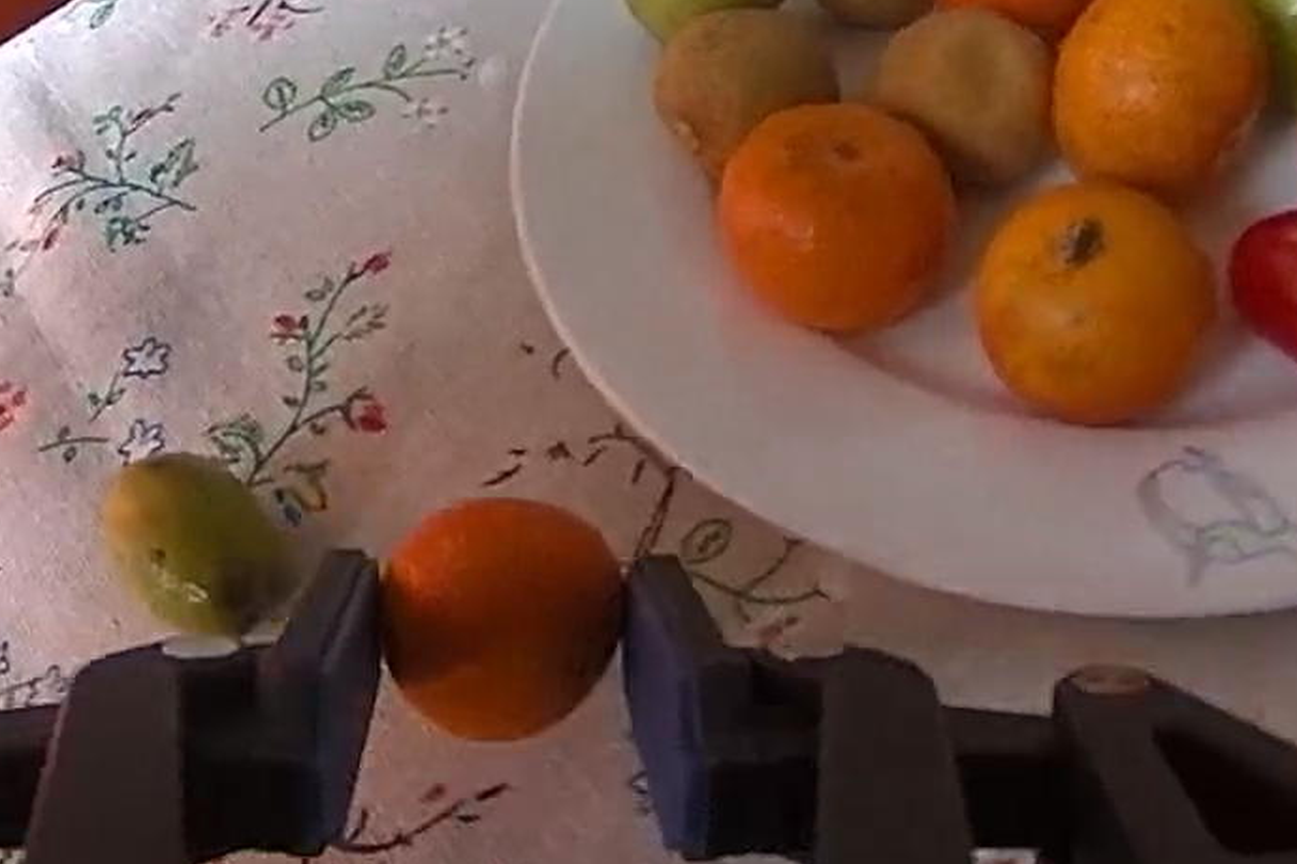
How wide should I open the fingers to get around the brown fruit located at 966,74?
2.8 cm
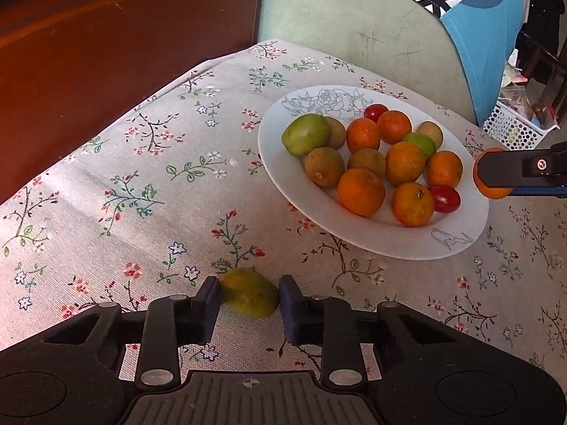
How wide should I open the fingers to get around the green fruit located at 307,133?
2.5 cm
